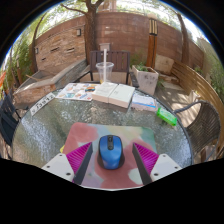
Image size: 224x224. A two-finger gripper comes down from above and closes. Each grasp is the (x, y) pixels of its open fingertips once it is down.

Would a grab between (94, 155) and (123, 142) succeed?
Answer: Yes

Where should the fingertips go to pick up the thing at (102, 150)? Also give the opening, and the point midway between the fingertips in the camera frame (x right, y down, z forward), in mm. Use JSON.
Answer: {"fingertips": [[94, 151], [127, 152]], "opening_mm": 83, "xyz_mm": [-3, 98, 196]}

